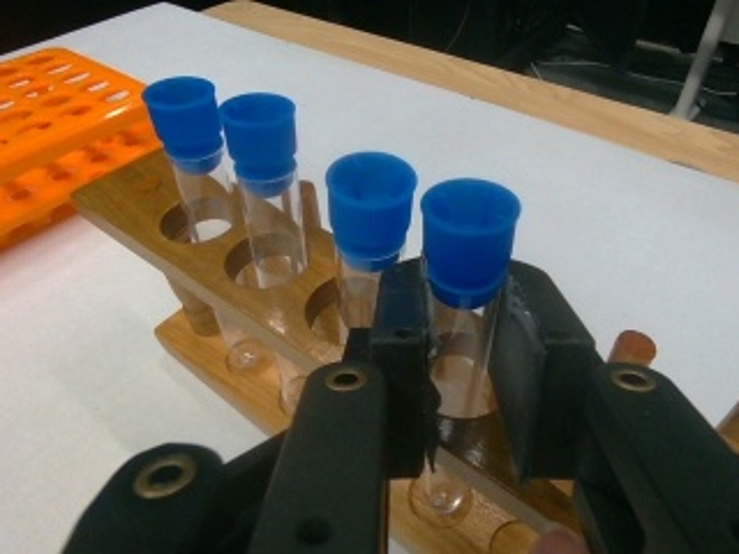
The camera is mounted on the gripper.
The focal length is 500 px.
To move the view from the blue cap at 469,208 over to the test tube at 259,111, should the camera pan left or right? left
To line the blue cap at 469,208 up horizontally with the test tube in the image, which way should it not slide, right or left? right
